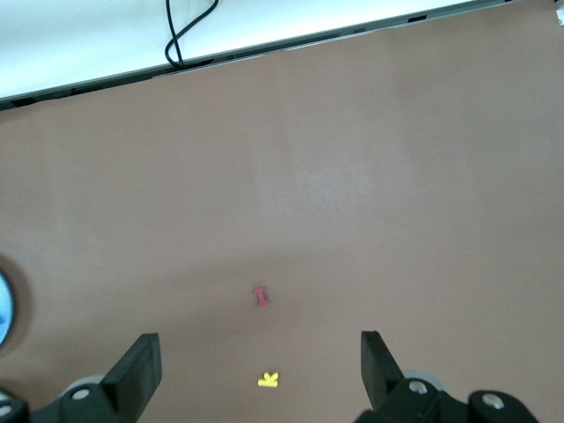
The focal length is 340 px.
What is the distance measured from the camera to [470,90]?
0.60m

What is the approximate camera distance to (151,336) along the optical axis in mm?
144

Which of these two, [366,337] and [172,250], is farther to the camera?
[172,250]

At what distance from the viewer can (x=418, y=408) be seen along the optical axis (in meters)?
0.09

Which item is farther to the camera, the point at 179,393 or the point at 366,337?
the point at 179,393

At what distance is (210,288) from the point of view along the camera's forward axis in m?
0.59

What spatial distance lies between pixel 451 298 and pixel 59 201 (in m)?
0.71

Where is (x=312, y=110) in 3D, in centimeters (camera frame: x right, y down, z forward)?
(5.0, -18.0, 60.1)

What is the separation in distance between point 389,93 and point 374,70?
0.05 m

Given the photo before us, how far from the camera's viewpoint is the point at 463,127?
59.9 centimetres

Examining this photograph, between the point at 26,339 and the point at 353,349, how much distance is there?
1.873ft

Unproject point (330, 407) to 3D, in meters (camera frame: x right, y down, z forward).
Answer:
(0.081, 0.338, 0.587)

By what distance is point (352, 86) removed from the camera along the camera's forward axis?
23.68 inches

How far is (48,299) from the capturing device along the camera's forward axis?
592 millimetres

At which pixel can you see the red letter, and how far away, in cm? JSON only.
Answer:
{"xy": [260, 297], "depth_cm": 58.9}

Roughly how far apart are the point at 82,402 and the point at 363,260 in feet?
1.75

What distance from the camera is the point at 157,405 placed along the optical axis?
0.59m
